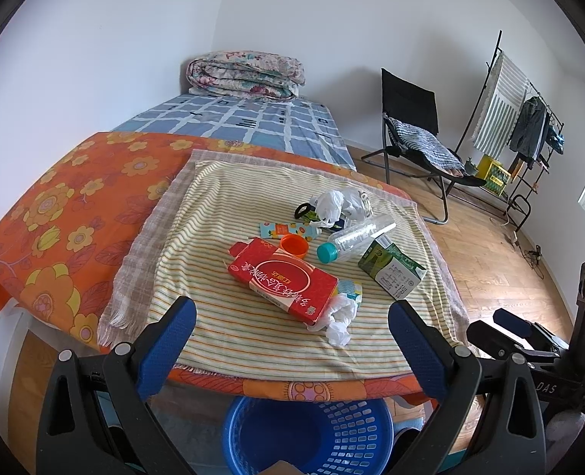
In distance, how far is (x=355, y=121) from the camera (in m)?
1.75

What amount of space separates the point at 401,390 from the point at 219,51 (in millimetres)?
1700

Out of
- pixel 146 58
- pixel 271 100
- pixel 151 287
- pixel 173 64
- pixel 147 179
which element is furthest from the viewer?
pixel 271 100

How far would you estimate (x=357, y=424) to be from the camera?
0.32 meters

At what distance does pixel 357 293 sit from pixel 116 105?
1084 millimetres

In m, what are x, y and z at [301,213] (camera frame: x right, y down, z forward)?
(0.017, -0.045, 0.437)

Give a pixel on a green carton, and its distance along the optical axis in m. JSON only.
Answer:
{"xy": [392, 269], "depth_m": 0.356}

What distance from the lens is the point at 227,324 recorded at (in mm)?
276

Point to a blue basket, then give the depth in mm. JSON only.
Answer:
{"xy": [308, 435], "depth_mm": 400}

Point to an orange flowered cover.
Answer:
(60,218)

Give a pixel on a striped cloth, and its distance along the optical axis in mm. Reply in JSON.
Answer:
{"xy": [228, 321], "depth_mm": 279}

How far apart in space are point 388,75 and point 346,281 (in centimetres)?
177.1

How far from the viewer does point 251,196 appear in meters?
0.47

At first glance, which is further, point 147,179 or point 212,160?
point 212,160

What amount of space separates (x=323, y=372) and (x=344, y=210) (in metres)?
0.27

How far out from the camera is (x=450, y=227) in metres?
1.32

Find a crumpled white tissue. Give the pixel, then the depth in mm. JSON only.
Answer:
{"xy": [339, 321], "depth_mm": 296}

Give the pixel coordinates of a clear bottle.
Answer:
[356,237]

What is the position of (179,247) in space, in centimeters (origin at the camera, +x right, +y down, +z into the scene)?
(-17.1, 1.5, 32.6)

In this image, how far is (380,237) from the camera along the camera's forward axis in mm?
376

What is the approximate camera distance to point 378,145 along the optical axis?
186.5 centimetres

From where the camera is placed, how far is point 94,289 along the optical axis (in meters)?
0.25

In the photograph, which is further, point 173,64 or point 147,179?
point 173,64
